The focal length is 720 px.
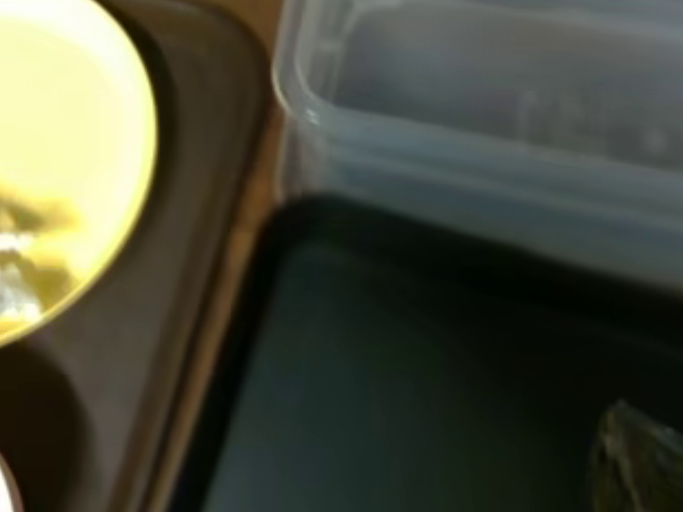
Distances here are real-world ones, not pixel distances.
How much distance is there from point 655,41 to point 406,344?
0.173 meters

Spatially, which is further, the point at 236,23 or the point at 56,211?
the point at 236,23

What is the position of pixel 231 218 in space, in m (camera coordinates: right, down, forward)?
(-0.048, -0.017, 0.310)

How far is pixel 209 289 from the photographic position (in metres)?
0.302

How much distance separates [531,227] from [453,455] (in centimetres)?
9.6

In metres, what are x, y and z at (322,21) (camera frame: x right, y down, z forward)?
(-0.007, -0.079, 0.237)

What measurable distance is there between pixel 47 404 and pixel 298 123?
161 millimetres

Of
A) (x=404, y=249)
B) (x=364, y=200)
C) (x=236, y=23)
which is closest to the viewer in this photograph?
(x=364, y=200)

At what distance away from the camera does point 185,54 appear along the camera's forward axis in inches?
12.93

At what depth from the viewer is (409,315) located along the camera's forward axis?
0.309 metres

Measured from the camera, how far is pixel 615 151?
324mm

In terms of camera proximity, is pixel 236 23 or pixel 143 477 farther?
pixel 236 23

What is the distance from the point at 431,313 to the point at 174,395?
111mm

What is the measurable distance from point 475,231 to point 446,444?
0.280ft

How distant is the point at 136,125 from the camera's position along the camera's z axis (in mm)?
306

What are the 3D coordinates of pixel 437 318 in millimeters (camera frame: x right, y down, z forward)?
(38, 25, 310)

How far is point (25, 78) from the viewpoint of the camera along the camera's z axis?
31.4cm

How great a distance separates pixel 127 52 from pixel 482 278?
0.595 feet

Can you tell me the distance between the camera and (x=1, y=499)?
0.826 feet

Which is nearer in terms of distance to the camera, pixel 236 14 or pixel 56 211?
pixel 56 211

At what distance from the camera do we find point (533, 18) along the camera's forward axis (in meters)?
0.338

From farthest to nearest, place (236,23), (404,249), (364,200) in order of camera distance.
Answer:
(236,23) > (404,249) > (364,200)

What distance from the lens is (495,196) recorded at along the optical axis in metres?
0.247
